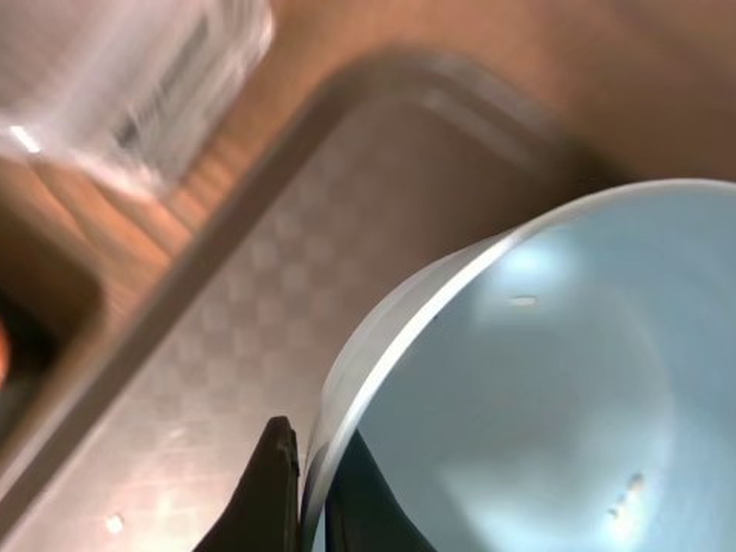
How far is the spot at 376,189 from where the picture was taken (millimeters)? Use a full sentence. The spot at 376,189 is at a depth of 227 mm.
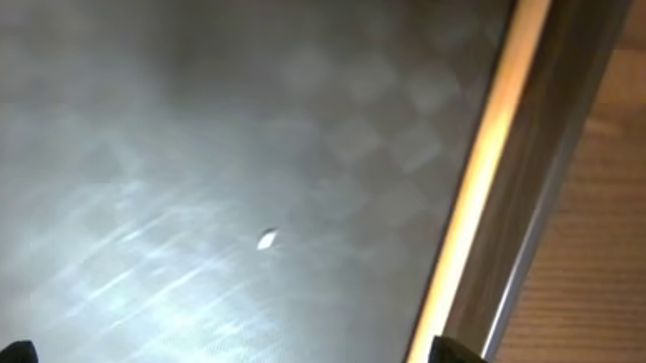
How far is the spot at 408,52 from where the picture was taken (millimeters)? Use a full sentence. The spot at 408,52 is at a depth of 152 mm.
